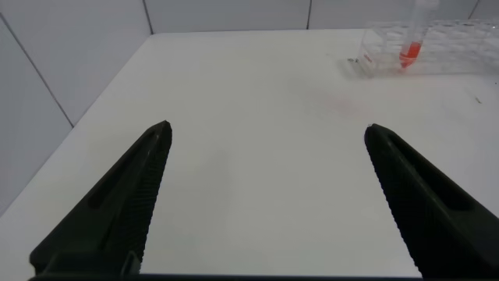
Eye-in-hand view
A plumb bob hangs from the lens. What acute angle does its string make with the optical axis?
46 deg.
